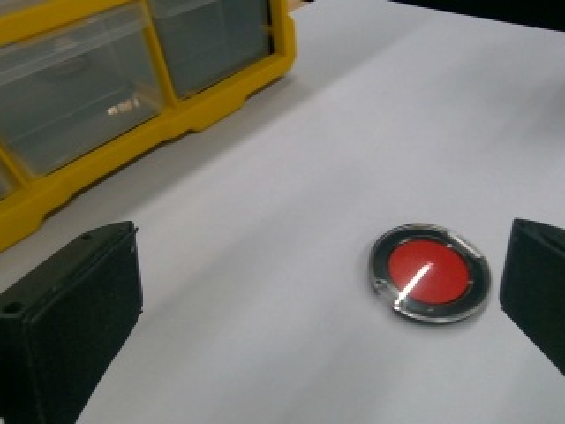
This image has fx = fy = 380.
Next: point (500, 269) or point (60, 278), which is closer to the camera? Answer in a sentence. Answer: Out of point (500, 269) and point (60, 278), closest to the camera is point (60, 278).
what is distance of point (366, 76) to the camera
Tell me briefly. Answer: The picture puts point (366, 76) at a depth of 367 mm.
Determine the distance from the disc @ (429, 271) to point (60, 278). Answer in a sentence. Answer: The disc @ (429, 271) and point (60, 278) sit about 180 mm from each other.
